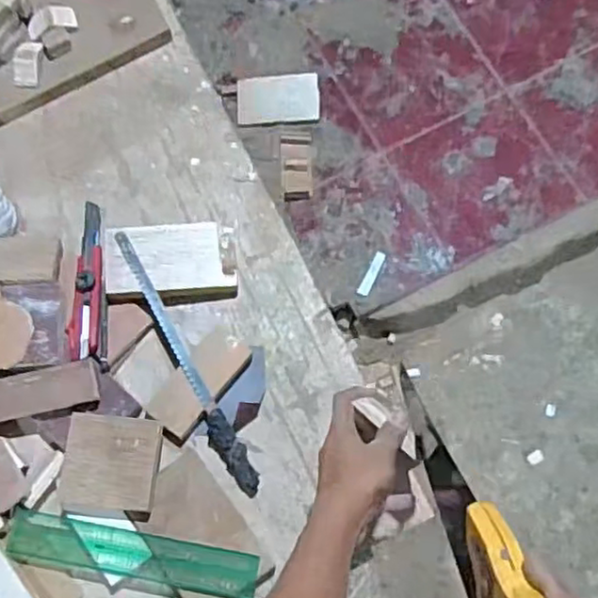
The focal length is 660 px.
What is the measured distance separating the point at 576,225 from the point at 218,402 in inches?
40.50

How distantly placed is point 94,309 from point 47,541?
0.252 m

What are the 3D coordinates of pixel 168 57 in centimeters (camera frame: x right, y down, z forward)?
(-16.3, -28.5, 85.3)

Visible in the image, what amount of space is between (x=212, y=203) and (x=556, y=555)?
989 mm

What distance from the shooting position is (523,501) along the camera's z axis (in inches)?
51.44

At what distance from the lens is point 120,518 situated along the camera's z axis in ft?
2.073

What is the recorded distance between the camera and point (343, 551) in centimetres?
46.6

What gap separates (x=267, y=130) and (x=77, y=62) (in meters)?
0.692

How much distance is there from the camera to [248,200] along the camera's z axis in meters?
0.787

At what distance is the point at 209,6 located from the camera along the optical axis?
160.1cm

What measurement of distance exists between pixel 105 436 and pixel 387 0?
4.208ft

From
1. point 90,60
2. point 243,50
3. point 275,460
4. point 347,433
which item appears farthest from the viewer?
point 243,50

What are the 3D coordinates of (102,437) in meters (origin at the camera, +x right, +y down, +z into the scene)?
(-0.201, 0.142, 0.643)

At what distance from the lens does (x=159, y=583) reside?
0.617 m

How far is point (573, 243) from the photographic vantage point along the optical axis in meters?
1.454

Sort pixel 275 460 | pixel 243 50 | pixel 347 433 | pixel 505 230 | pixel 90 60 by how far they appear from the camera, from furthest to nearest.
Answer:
pixel 243 50 → pixel 505 230 → pixel 90 60 → pixel 275 460 → pixel 347 433

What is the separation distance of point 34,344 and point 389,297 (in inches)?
33.15

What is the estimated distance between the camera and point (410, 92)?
151.6cm

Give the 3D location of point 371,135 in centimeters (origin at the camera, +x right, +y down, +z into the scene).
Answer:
(14.6, -33.0, 147.8)

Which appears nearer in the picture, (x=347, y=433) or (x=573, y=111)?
(x=347, y=433)

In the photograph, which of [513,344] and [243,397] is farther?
[513,344]

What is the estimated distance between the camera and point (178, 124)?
82.1cm
